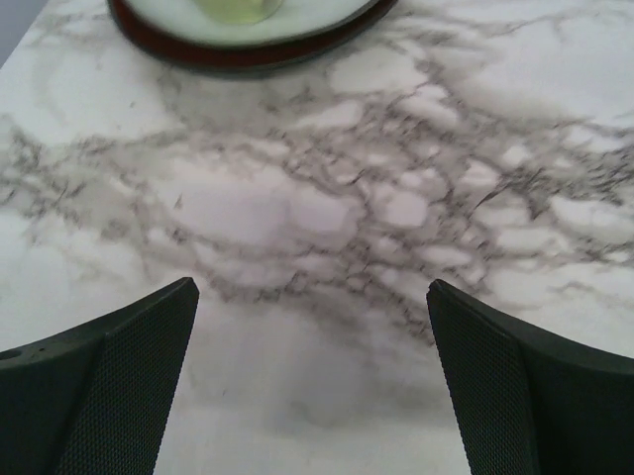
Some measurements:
Prompt: How far is the fingertip position from the saucer seen at [248, 59] in inches? Roughly is fine. Leave out the unit.
Response: 6

Prompt: How far is the fingertip position from the plate seen at [300, 19] in inches? Roughly is fine. Leave out the unit.
Response: 7

